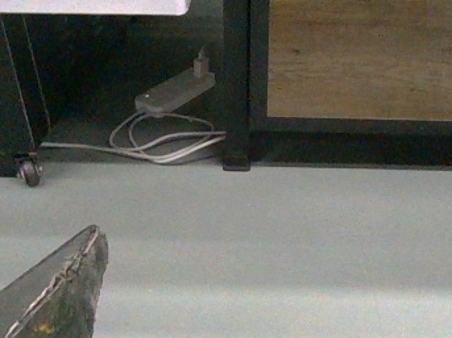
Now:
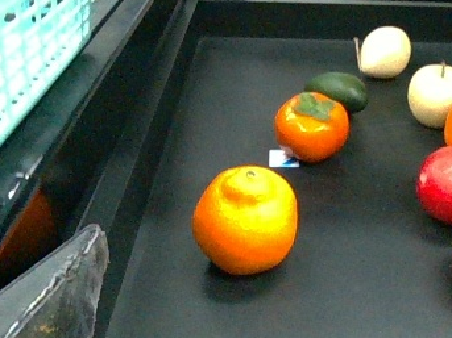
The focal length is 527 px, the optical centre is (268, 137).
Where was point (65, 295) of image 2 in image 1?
on the gripper
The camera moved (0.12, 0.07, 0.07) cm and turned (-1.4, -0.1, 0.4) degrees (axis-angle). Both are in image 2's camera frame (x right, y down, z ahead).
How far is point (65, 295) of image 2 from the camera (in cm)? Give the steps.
In image 1: it moves with the camera, so can't triangulate
Depth by eye ≈ 8.2 cm
